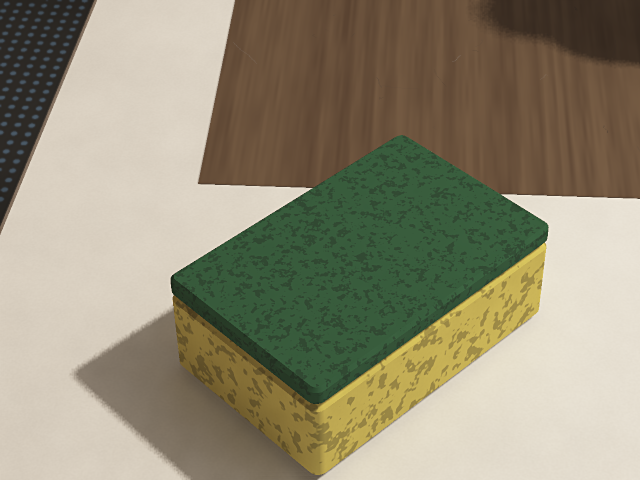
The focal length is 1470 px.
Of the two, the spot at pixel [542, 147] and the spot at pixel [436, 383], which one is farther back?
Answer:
The spot at pixel [542, 147]
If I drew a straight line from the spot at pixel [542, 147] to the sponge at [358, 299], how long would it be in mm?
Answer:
Approximately 126 millimetres
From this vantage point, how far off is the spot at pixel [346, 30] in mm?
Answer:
Approximately 532 millimetres
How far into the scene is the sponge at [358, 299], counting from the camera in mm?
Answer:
Approximately 380 millimetres
